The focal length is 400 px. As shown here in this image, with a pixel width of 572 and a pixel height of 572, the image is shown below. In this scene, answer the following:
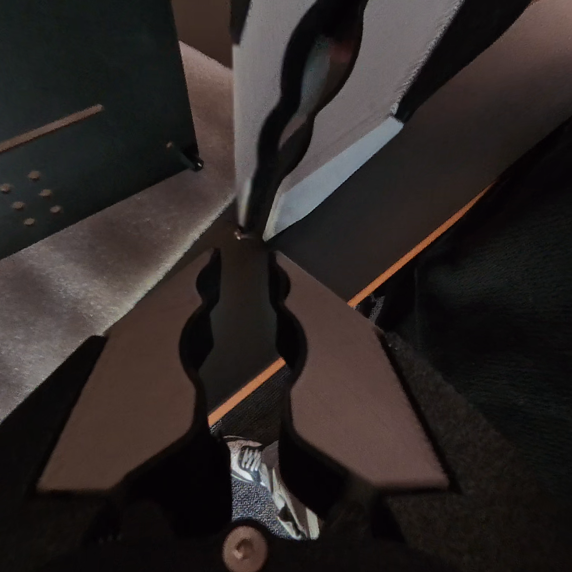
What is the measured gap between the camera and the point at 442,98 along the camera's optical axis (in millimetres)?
208

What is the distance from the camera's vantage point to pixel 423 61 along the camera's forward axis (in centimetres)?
11.9

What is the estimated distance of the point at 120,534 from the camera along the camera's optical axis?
0.06m

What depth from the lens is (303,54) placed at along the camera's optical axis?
0.14 m

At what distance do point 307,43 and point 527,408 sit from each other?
6.19 inches

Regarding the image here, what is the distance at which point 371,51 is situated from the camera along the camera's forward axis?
0.401 ft

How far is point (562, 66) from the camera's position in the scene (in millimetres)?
226

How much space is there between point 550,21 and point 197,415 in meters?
0.29

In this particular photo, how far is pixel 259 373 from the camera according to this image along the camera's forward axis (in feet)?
0.48

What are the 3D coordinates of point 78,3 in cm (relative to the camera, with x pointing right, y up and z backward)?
(-5.9, 7.9, -10.8)

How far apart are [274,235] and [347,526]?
123 mm

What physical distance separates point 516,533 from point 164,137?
156 millimetres

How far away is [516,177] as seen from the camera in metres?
0.20

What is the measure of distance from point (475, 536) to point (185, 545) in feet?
0.13

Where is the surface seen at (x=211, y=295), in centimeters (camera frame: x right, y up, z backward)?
(-2.1, -0.3, -10.7)

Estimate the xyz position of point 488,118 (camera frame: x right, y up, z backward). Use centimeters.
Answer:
(9.6, 8.1, -20.6)

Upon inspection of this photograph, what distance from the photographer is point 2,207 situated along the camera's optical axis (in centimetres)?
12.8
